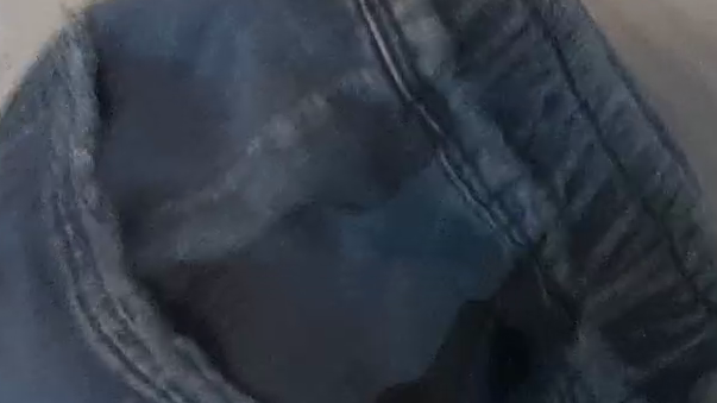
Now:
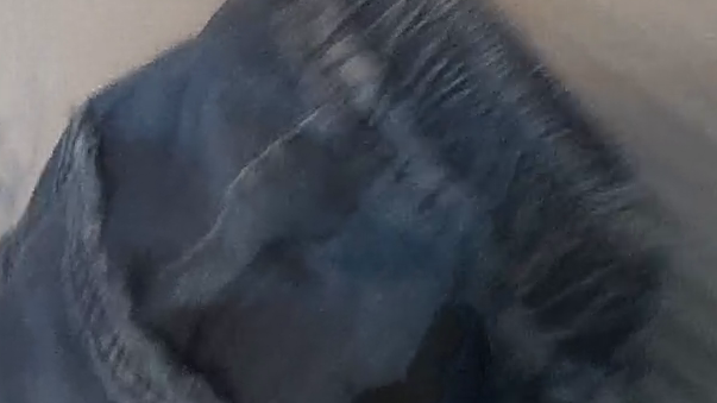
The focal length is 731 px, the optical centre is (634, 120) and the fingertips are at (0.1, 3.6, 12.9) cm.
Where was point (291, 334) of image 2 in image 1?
[300, 306]
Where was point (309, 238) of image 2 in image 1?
[337, 206]
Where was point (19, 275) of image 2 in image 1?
out of view
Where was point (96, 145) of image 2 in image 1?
[96, 61]
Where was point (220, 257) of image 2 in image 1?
[236, 214]
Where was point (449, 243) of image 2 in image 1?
[509, 244]
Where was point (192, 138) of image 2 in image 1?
[215, 72]
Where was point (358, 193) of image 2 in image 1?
[408, 169]
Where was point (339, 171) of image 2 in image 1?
[390, 143]
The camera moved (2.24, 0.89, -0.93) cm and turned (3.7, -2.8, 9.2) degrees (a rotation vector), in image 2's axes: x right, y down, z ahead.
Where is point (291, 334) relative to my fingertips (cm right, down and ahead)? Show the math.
Match in image 1: (300, 306)
Lens distortion: too large to triangulate
Depth ≈ 13.5 cm
Right of the camera ≈ -7.1 cm
Down from the camera ≈ 4.4 cm
From the fingertips = (right, down, depth) - fingertips = (-7.1, 4.4, 13.5) - (0.1, 3.6, 12.9) = (-7.2, 0.8, 0.6) cm
If I closed now, would that point be between the fingertips? no
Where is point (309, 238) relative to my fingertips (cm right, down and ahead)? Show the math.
Match in image 1: (337, 206)
Lens distortion: too large to triangulate
Depth ≈ 13.8 cm
Right of the camera ≈ -6.7 cm
Down from the camera ≈ 2.4 cm
From the fingertips = (right, down, depth) - fingertips = (-6.7, 2.4, 13.8) - (0.1, 3.6, 12.9) = (-6.8, -1.2, 0.9) cm
If I closed now, would that point be between the fingertips? no
